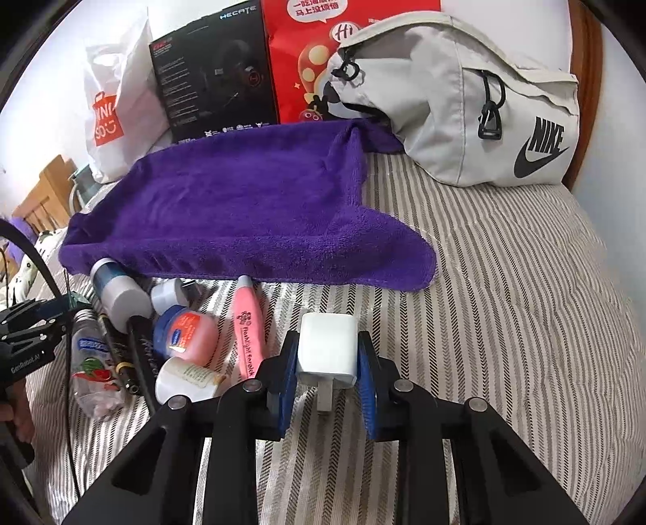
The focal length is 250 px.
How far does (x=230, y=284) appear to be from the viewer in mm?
161

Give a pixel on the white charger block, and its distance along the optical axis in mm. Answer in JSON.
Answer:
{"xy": [328, 349], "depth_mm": 100}

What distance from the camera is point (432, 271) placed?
0.143 metres

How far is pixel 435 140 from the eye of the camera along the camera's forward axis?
0.627ft

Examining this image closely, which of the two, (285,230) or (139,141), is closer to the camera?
(285,230)

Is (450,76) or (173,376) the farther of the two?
(450,76)

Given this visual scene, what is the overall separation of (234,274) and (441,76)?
0.228 meters

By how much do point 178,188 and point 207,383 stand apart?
0.255 meters

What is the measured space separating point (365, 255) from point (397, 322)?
0.140 ft

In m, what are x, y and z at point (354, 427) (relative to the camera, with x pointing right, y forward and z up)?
(0.013, 0.102, -0.073)

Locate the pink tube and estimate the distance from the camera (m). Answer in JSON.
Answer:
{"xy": [249, 323], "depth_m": 0.130}

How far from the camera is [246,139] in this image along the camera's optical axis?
0.268 metres

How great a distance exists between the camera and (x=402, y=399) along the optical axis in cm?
6.8

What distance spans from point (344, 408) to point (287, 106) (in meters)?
0.360

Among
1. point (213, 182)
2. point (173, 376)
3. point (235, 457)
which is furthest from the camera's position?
point (213, 182)

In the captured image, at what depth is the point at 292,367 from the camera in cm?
9.0

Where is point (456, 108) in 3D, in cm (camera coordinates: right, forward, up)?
(11.0, 15.6, 14.1)

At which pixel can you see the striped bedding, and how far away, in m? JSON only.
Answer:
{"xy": [524, 323], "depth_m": 0.125}

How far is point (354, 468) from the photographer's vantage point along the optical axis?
8.9cm

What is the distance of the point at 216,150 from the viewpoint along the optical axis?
27.8cm
